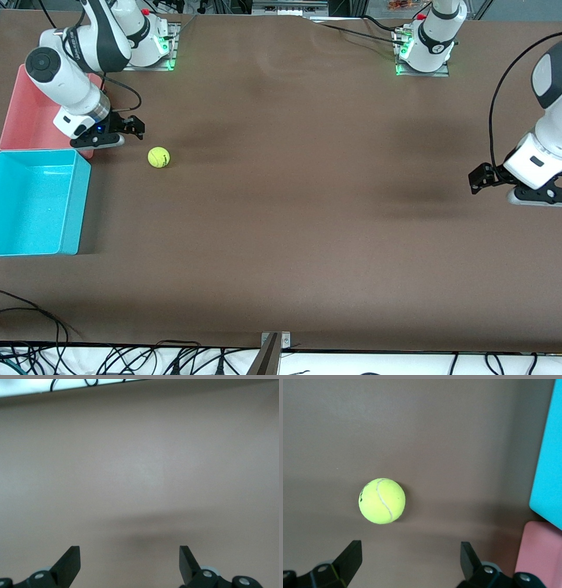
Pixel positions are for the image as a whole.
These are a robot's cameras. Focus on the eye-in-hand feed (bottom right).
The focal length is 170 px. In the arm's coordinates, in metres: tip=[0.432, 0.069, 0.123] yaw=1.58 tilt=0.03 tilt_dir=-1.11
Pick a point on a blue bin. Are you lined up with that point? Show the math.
Blue bin: pixel (550, 462)
Spot straight below the gripper: (418, 510)
Error right in the picture ≈ 0.189 m
Error up in the picture ≈ 0.079 m
Picture right, in the arm's axes = (cos(yaw), sin(yaw)) = (cos(1.58), sin(1.58)) = (-0.009, 1.000)
Picture up, in the arm's axes = (-sin(yaw), cos(yaw)) = (-1.000, -0.009)
Move = error right * picture right + error up * picture up = 0.189 * (-0.009, 1.000) + 0.079 * (-1.000, -0.009) = (-0.081, 0.188) m
Target = tip + move = (0.432, 0.069) + (-0.081, 0.188) = (0.351, 0.257) m
Distance to move = sqrt((-0.081)^2 + 0.188^2) = 0.205 m
Lined up (within 0.02 m)? 0.205 >= 0.02, so no
